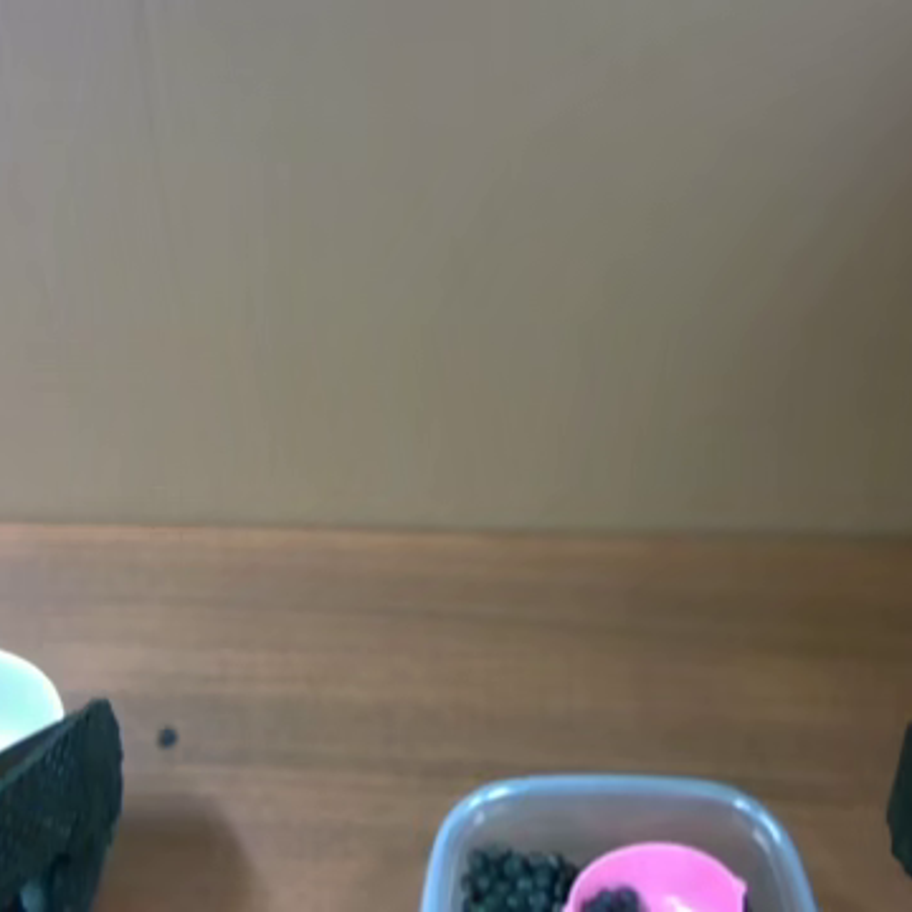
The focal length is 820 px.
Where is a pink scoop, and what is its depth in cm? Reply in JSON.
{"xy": [677, 877], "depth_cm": 37.8}
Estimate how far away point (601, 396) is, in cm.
61.5
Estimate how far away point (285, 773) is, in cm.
47.0
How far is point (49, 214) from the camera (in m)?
0.547
